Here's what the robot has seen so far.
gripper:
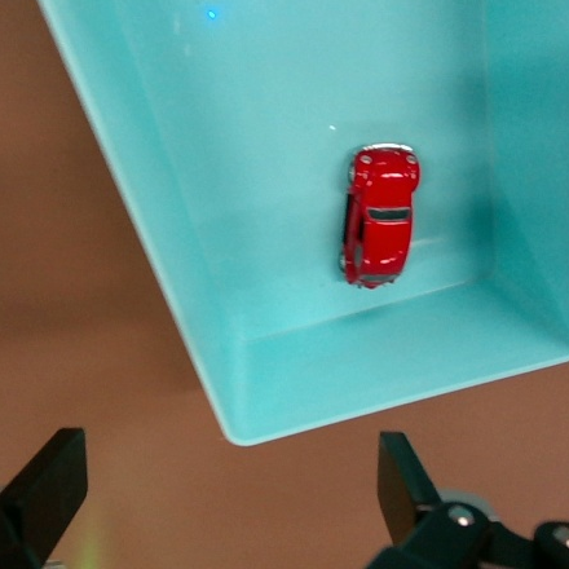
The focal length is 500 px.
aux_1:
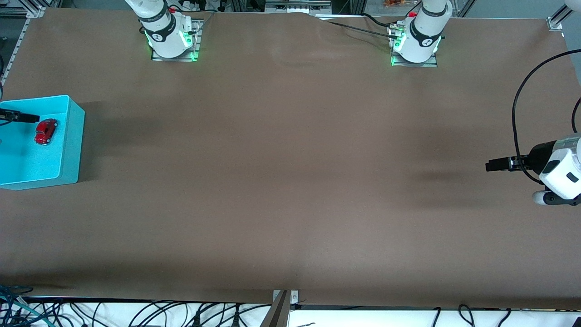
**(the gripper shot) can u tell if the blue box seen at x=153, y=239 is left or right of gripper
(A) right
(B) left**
B

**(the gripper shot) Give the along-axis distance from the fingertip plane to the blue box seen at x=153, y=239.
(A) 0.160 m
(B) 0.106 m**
B

